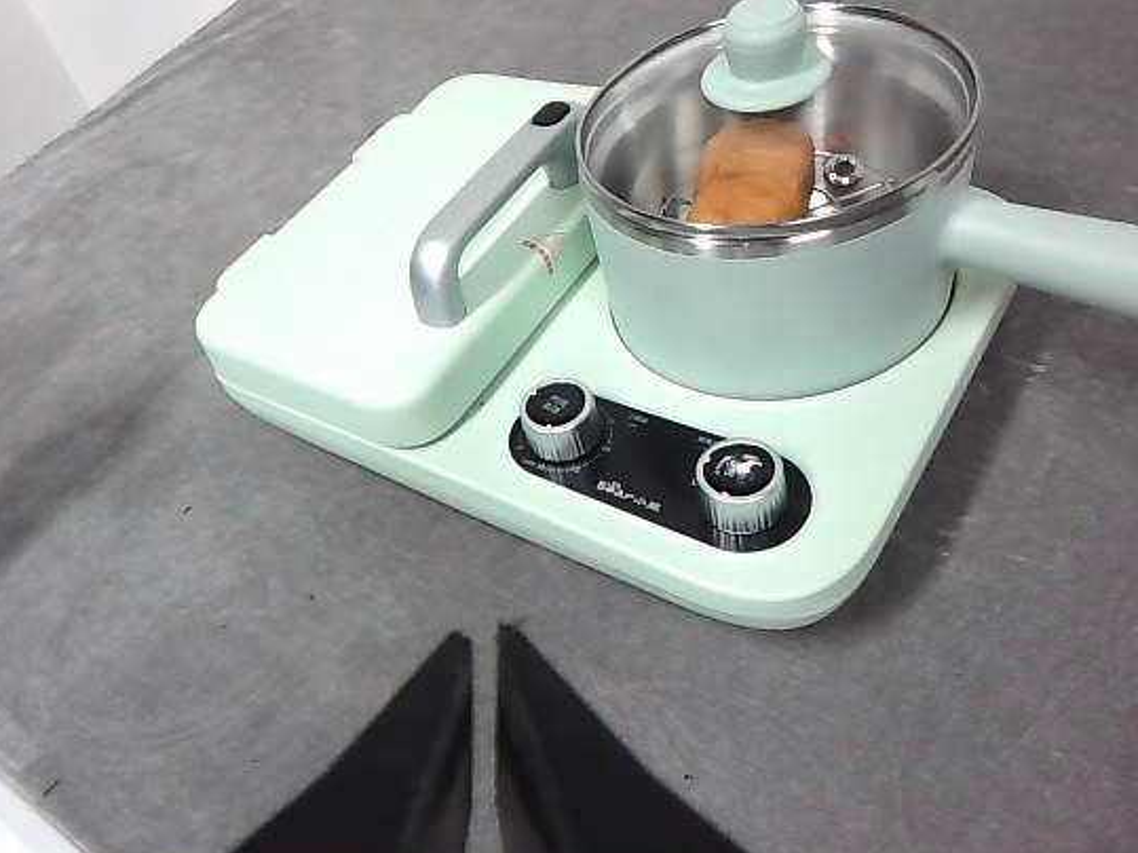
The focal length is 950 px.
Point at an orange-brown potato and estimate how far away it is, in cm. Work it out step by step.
Location: (754, 174)
Endpoints: (699, 171), (811, 171)
Size in the image = 811 − 699 = 112 px
True size ≈ 4.3 cm
Distance from the camera = focal length × true size / size in the image = 950 × 4.3 / 112 = 36.5 cm
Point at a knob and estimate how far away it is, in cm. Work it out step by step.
Location: (742, 478)
Endpoints: (741, 440), (741, 533)
Size in the image = 533 − 440 = 93 px
True size ≈ 3.7 cm
Distance from the camera = focal length × true size / size in the image = 950 × 3.7 / 93 = 37.8 cm
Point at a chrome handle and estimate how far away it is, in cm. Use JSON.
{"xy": [543, 142], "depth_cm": 45.3}
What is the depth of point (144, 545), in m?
0.523
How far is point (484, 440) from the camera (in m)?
0.432
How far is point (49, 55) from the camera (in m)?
1.483
